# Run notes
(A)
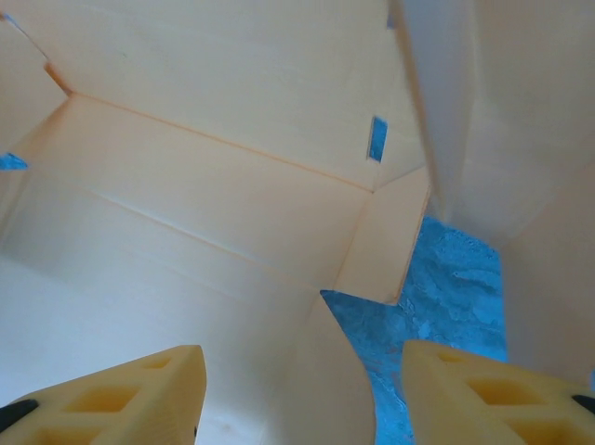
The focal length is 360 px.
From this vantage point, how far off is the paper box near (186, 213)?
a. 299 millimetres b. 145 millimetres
b.
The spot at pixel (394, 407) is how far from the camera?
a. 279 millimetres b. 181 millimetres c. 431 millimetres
b.
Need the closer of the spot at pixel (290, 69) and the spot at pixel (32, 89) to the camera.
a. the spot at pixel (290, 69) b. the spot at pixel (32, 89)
a.
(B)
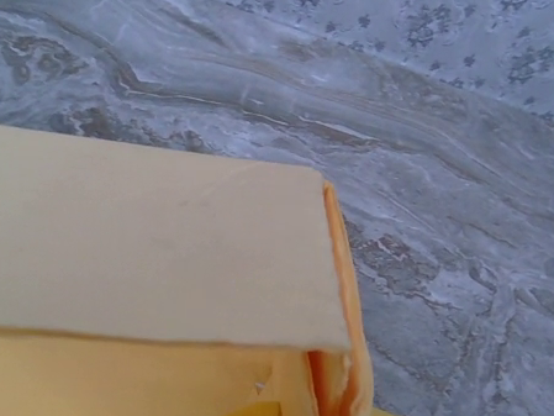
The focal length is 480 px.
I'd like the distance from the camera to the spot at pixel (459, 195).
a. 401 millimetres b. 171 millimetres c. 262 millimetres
a.
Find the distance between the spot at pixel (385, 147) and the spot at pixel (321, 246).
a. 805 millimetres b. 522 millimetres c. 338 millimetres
c.
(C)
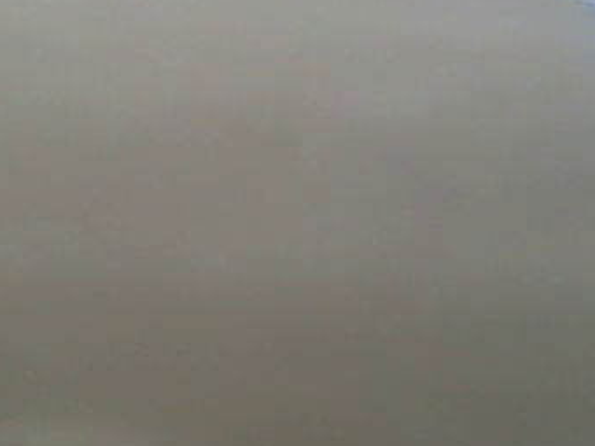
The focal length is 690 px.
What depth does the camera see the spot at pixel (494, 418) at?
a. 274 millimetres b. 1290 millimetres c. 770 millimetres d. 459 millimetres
a.
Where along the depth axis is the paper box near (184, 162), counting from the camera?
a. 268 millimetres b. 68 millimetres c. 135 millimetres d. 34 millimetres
a.
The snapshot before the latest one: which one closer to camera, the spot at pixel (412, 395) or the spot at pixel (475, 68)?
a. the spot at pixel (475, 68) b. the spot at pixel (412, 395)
b.
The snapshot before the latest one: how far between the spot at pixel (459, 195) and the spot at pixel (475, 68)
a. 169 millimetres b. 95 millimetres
a.
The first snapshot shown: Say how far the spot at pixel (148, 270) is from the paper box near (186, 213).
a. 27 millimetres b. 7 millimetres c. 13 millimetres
a.
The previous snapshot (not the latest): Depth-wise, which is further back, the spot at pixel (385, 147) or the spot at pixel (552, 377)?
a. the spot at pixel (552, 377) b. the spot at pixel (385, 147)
b.
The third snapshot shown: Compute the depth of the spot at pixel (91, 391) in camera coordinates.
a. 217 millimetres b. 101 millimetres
a.
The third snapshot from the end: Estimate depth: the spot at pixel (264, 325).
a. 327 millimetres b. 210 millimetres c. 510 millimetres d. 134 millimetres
d.
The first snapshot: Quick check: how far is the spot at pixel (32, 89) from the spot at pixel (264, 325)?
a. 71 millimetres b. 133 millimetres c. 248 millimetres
b.
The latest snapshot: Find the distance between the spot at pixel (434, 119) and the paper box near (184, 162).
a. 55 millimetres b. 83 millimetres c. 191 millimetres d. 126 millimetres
d.
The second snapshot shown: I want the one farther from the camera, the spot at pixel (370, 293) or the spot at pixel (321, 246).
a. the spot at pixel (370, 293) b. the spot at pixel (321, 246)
a.
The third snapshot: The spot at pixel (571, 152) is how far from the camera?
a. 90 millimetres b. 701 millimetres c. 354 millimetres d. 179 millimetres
c.
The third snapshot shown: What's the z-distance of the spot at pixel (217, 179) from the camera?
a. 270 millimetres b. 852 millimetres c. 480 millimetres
a.
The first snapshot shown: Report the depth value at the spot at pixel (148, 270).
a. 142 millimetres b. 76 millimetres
a.
